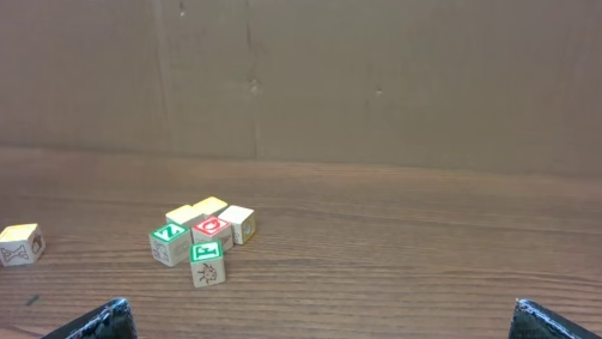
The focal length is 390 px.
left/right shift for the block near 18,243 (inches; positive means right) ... -12
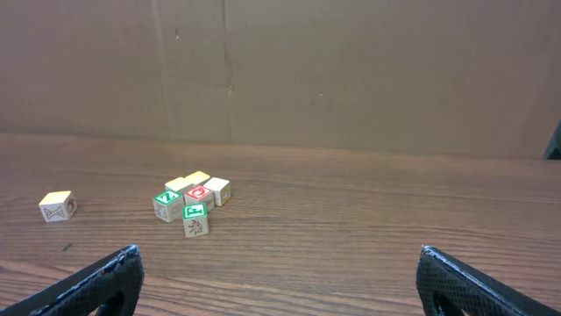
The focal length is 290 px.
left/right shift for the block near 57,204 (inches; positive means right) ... -12
